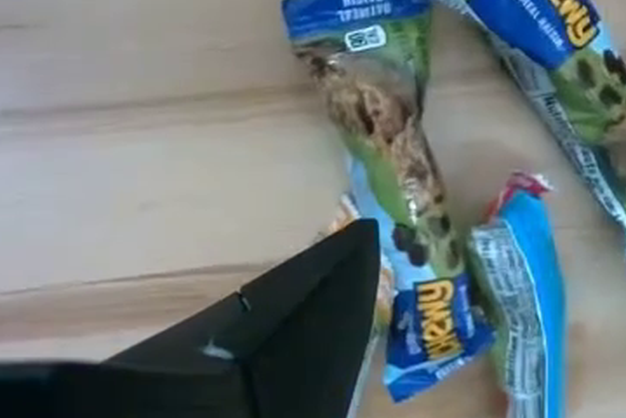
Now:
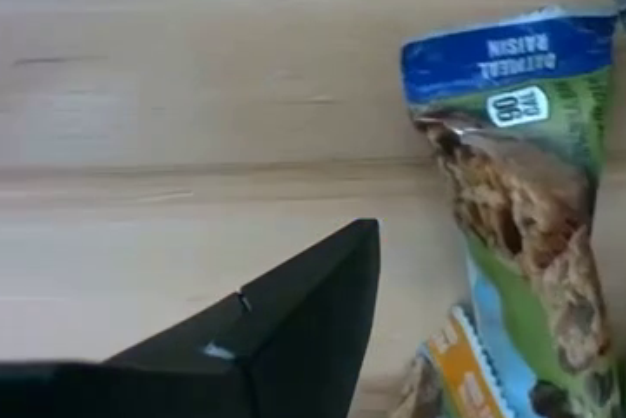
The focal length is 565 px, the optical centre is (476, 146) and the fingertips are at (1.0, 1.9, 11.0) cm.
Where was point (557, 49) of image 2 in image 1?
[390, 0]
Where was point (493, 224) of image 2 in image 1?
[353, 116]
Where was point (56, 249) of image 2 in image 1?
[36, 170]
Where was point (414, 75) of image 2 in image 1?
[291, 20]
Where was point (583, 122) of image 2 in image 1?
[411, 47]
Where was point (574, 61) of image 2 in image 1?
[404, 8]
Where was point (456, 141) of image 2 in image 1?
[325, 62]
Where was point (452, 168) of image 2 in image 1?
[324, 81]
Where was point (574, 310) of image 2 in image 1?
[414, 171]
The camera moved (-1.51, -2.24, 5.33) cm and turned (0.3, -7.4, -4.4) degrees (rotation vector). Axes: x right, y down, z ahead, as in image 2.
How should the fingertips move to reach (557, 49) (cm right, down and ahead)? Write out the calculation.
In image 1: (390, 0)
Lens distortion: small
Corrected for the turn = (390, 0) rotated by (-0.3, 7.4, 4.4) degrees = (475, 1)
Parallax in x = 475 − 557 = -82 px
Pixels from centre = 475 − 476 = -1 px
Depth = (focal length × move right − pixels from centre × move ahead) ÷ parallax = (565 × (-1.51) − (-1) × 5.33) ÷ (-82) = (-853.15 − (-5.33)) ÷ (-82) = -847.82 ÷ (-82) = 10.3 cm
Right of the camera = (x − centre x) × depth ÷ focal length = (557 − 476) × 10.3 ÷ 565 = 1.5 cm
Down from the camera = (y − centre y) × depth ÷ focal length = (49 − 146) × 10.3 ÷ 565 = -1.8 cm
Offset = (right, down, depth) − fingertips = (1.5, -1.8, 10.3) − (1.0, 1.9, 11.0) = (0.5, -3.7, -0.7) cm
Between the fingers? no
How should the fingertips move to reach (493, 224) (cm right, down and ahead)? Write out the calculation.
In image 1: (353, 116)
Lens distortion: small
Corrected for the turn = (353, 116) rotated by (-0.3, 7.4, 4.4) degrees = (430, 113)
Parallax in y = 113 − 224 = -111 px
Pixels from centre = 113 − 146 = -33 px
Depth = (focal length × move down − pixels from centre × move ahead) ÷ parallax = (565 × (-2.24) − (-33) × 5.33) ÷ (-111) = (-1265.6 − (-175.89)) ÷ (-111) = -1089.71 ÷ (-111) = 9.8 cm
Right of the camera = (x − centre x) × depth ÷ focal length = (493 − 476) × 9.8 ÷ 565 = 0.3 cm
Down from the camera = (y − centre y) × depth ÷ focal length = (224 − 146) × 9.8 ÷ 565 = 1.4 cm
Offset = (right, down, depth) − fingertips = (0.3, 1.4, 9.8) − (1.0, 1.9, 11.0) = (-0.7, -0.5, -1.2) cm
Between the fingers? yes
